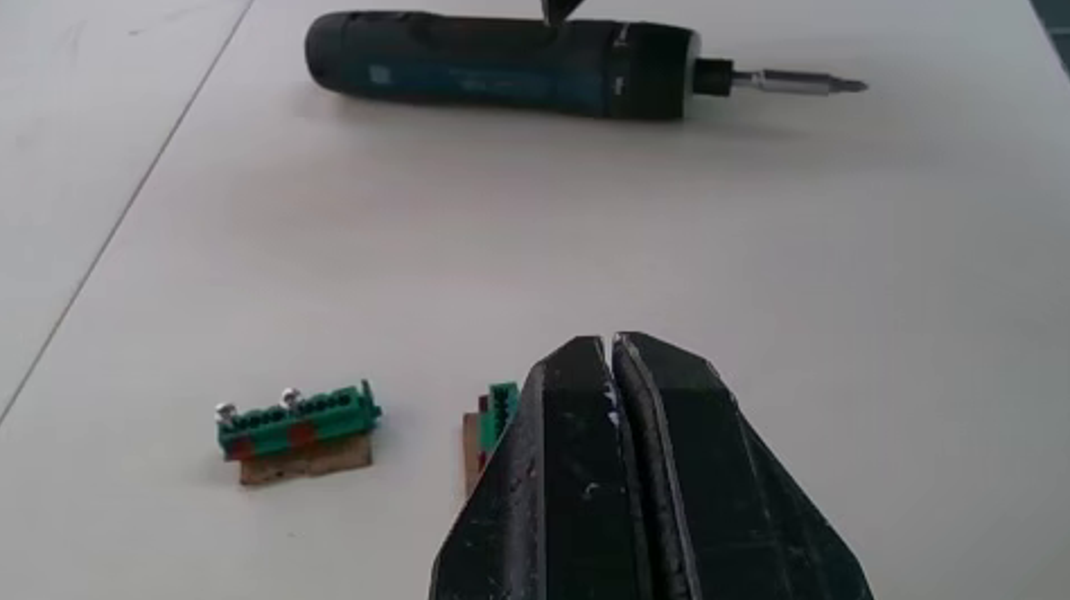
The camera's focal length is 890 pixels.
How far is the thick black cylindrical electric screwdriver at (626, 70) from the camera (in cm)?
33.9
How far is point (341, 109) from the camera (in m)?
0.363
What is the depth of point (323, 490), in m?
0.234
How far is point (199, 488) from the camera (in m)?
0.239
